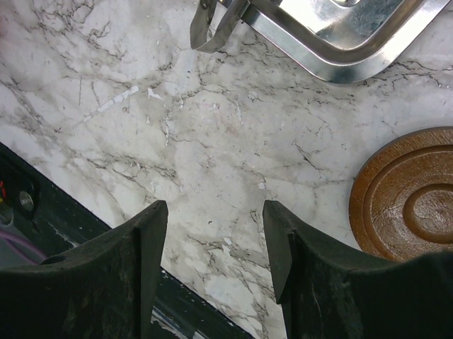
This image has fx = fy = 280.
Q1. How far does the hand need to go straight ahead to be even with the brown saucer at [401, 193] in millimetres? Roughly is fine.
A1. ~21 millimetres

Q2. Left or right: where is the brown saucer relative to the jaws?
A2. right

